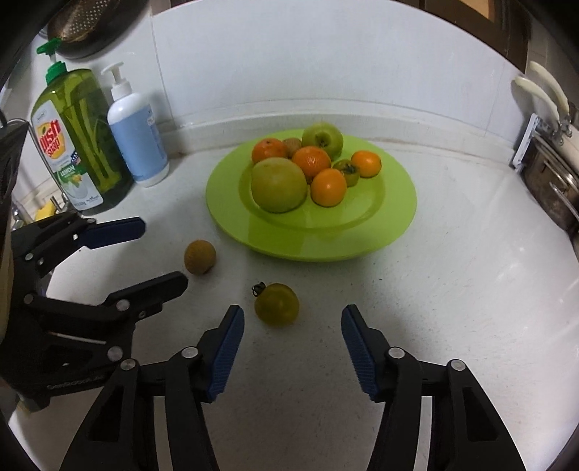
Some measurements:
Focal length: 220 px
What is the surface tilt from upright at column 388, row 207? 72°.
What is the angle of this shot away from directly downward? 40°.
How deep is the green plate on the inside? 14 mm.
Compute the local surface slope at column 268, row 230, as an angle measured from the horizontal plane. 17°.
